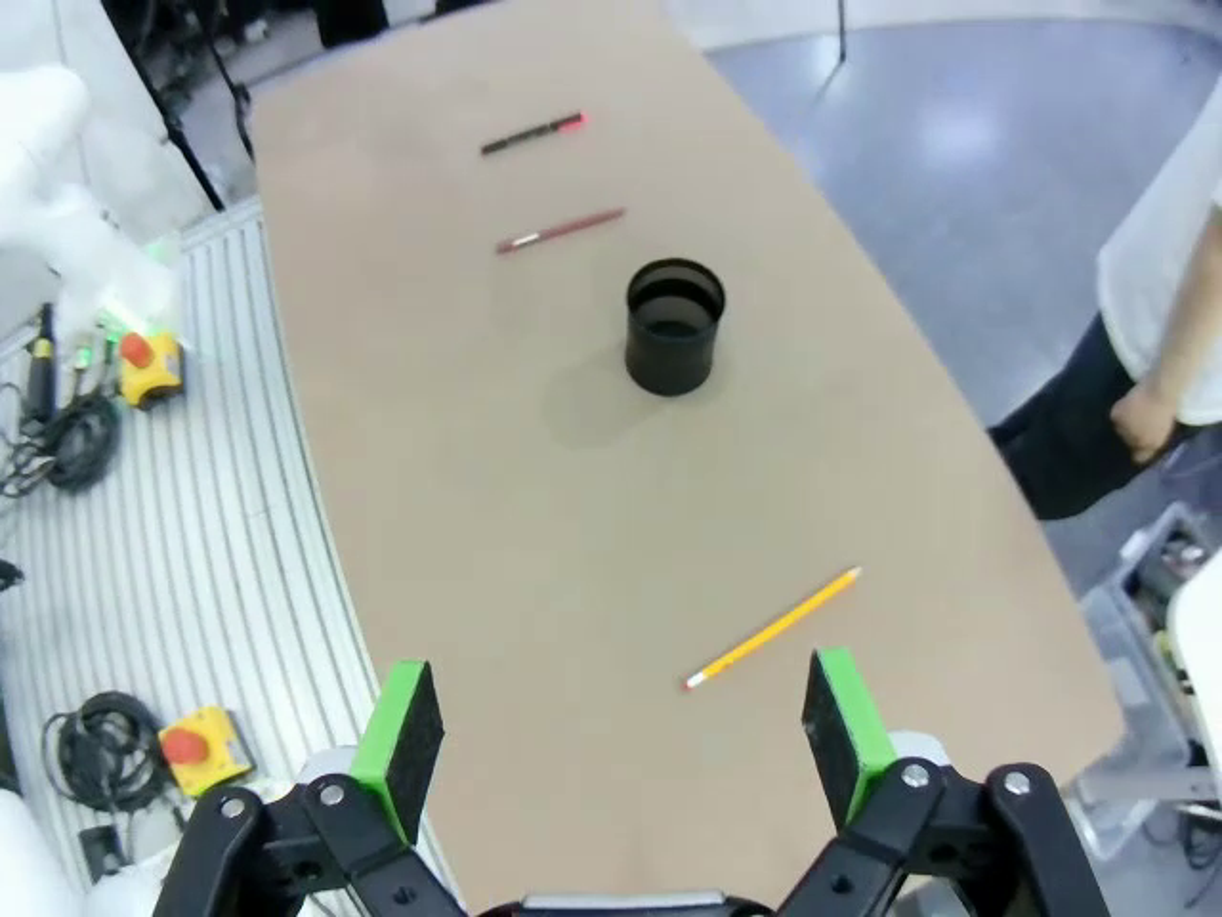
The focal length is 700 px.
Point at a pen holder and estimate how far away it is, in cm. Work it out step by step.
Pixel: (676, 297)
Opposite edges: (673, 396), (677, 259)
Size in the image = √((677 - 673)² + (396 - 259)²) = 137 px
True size ≈ 12.2 cm
Distance from the camera = focal length · true size / size in the image = 700 · 12.2 / 137 = 62.3 cm
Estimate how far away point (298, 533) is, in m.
0.727
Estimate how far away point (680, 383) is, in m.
0.611
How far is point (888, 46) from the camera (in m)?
2.228
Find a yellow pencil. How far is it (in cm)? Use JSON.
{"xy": [846, 577], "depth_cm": 56.1}
